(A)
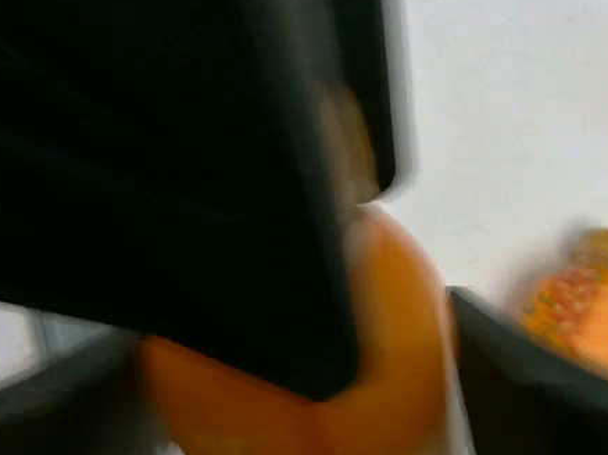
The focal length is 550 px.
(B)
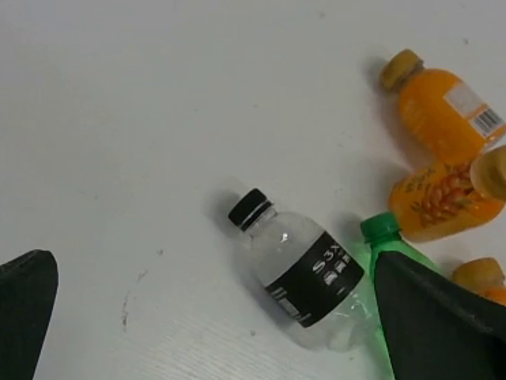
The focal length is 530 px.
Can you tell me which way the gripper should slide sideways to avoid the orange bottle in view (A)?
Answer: left
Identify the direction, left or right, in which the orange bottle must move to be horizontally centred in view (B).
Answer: left
